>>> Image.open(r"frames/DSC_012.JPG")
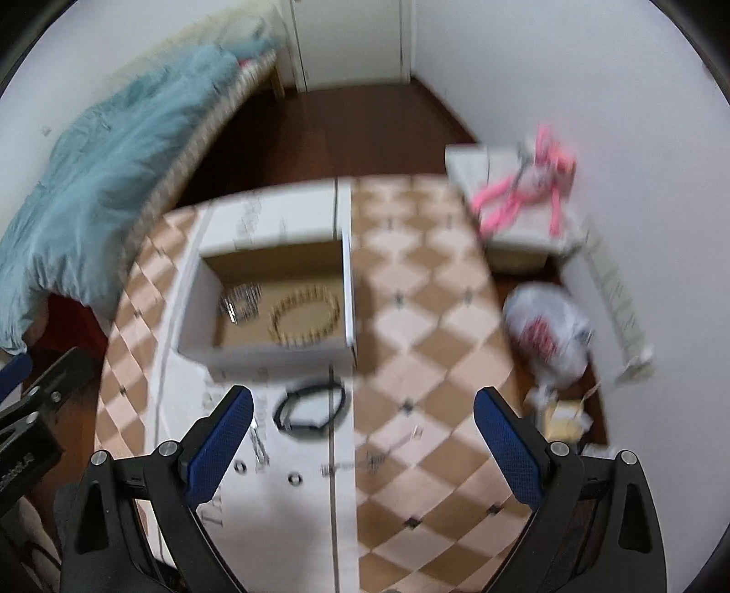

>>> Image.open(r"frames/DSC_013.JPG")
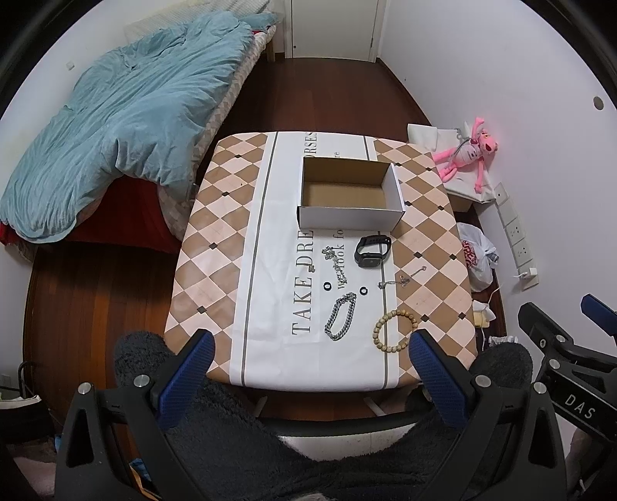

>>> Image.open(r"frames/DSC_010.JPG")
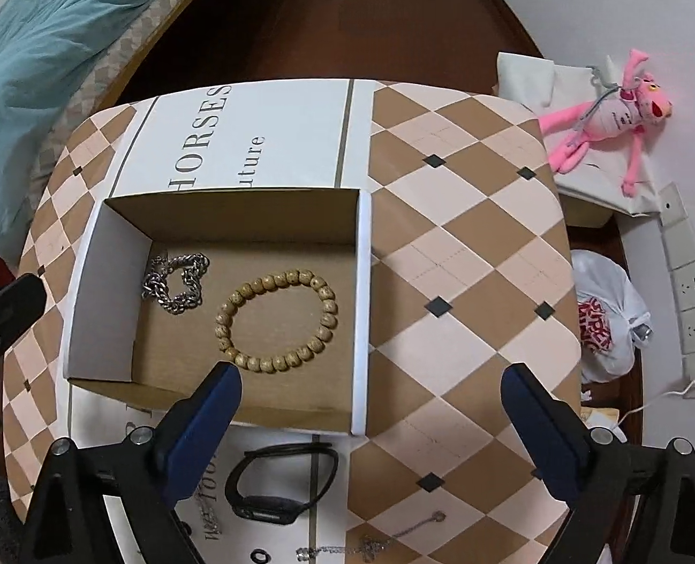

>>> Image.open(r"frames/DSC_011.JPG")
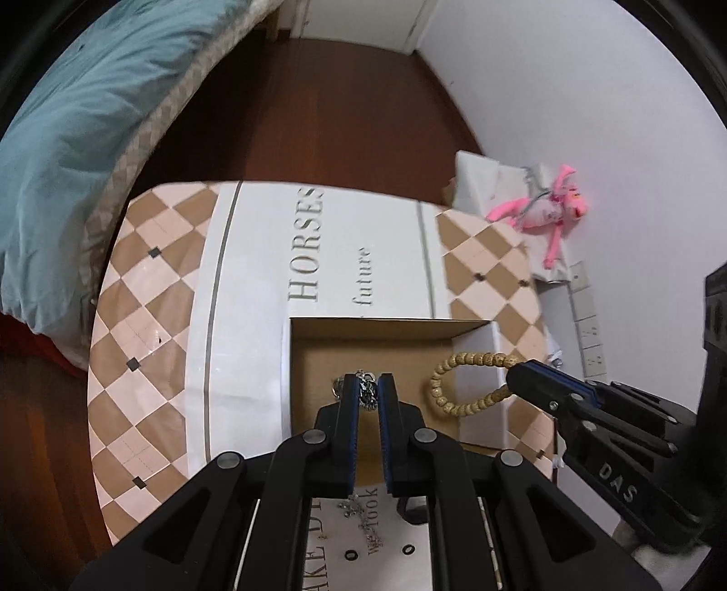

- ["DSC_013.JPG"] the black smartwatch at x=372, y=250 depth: 41.5 cm
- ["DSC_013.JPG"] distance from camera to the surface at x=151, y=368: 27.1 cm
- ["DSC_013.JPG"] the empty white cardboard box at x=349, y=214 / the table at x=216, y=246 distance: 24.3 cm
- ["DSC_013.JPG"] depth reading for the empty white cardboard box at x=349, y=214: 37.9 cm
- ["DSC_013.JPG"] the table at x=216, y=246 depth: 41.0 cm
